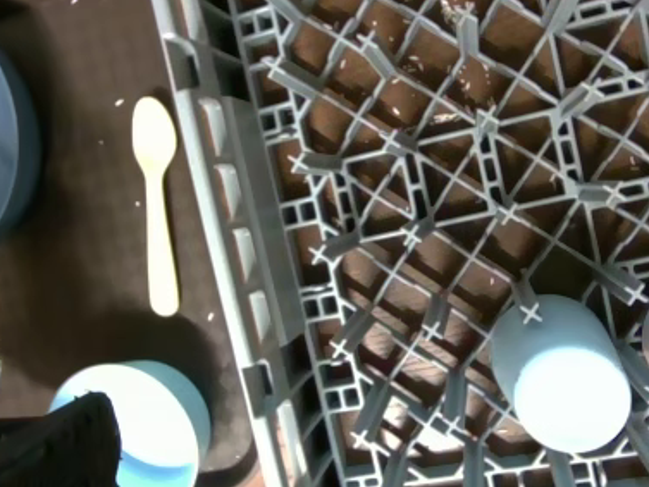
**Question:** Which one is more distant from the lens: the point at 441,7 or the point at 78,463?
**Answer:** the point at 441,7

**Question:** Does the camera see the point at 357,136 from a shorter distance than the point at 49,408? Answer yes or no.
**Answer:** yes

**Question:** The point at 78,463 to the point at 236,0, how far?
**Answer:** 365 mm

